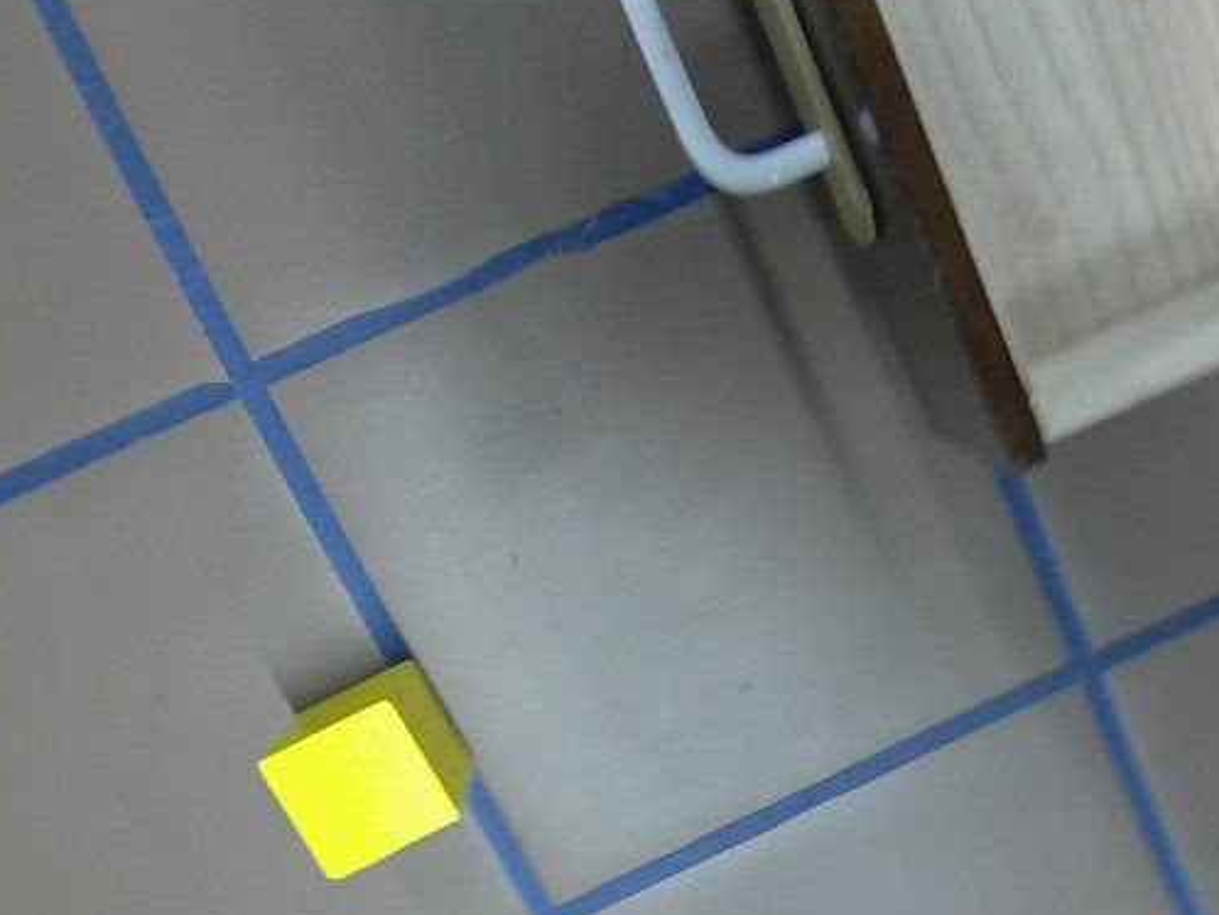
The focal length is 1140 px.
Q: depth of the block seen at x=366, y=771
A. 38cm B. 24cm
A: A. 38cm
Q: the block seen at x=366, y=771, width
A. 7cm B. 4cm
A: A. 7cm
